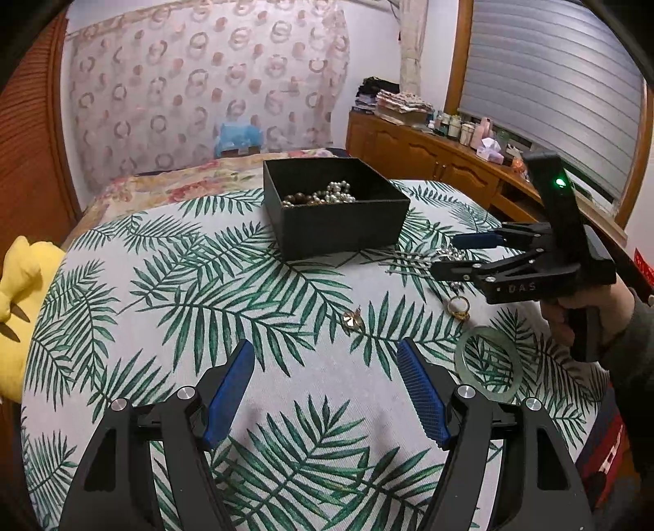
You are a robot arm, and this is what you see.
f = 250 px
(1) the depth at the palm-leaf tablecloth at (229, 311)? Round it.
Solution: 18 centimetres
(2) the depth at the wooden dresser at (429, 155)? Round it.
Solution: 133 centimetres
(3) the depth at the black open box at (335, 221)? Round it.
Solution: 22 centimetres
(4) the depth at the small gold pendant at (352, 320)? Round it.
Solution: 19 centimetres
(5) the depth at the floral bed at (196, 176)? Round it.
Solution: 106 centimetres
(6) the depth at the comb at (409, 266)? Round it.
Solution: 25 centimetres
